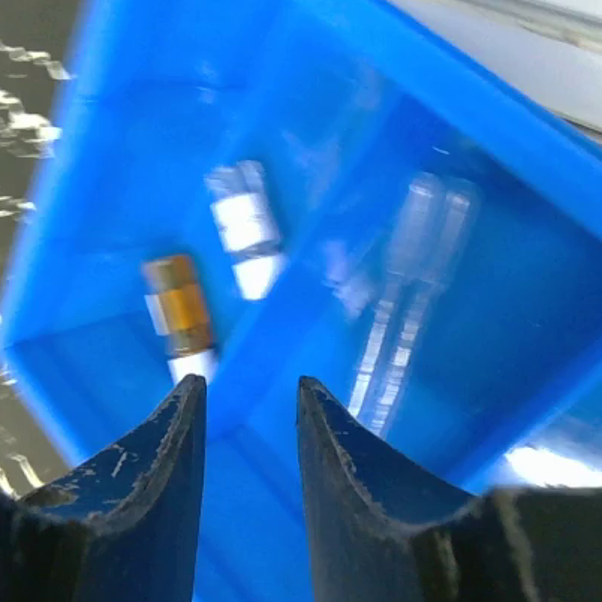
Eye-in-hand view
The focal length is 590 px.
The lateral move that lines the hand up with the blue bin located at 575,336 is 4.1 inches to the right.
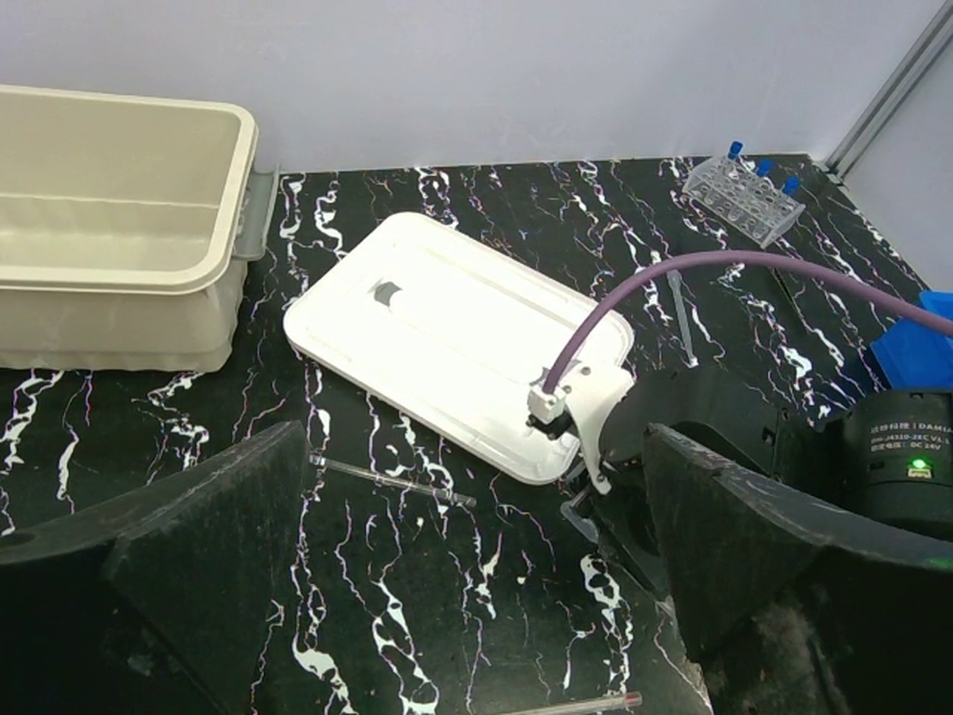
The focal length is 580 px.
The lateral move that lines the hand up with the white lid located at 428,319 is 2.0 inches to the left.
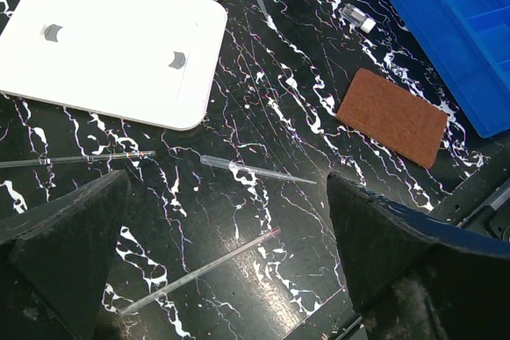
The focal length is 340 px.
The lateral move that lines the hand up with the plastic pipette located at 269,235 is 1.9 inches to the right.
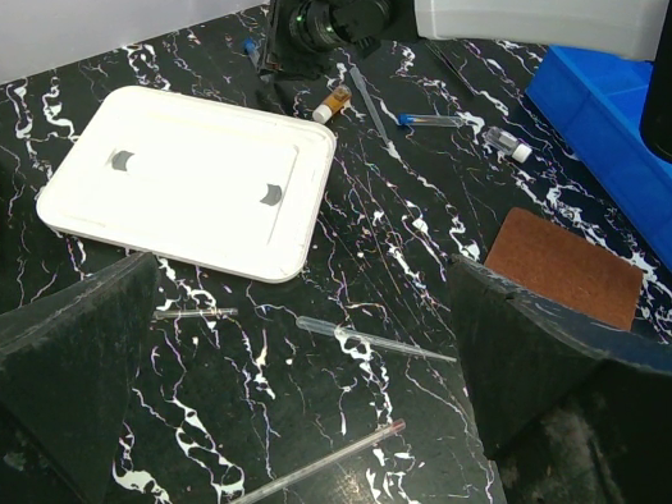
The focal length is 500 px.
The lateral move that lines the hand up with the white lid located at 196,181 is 4.9 inches to the left.
